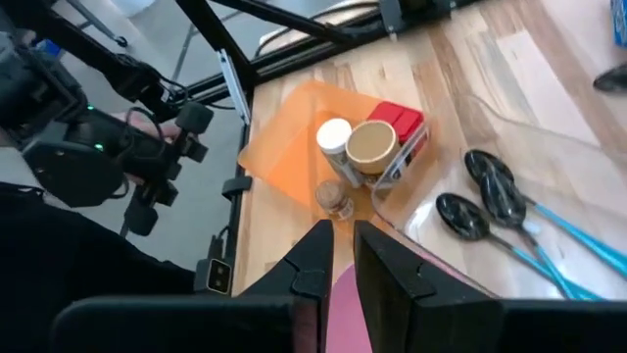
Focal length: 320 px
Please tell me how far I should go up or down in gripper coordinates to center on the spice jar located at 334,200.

Down: 11.5 centimetres.

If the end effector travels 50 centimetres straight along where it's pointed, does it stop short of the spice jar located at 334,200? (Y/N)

N.

